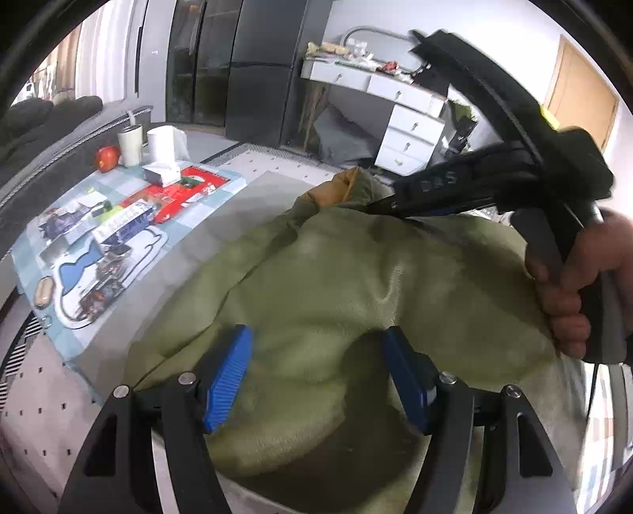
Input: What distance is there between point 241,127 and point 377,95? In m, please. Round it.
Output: 1.0m
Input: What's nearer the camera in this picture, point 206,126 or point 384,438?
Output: point 384,438
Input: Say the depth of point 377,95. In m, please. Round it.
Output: 1.2m
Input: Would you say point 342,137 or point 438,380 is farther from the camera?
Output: point 342,137
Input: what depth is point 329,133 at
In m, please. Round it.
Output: 1.5m
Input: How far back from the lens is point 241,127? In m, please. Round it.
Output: 1.6m
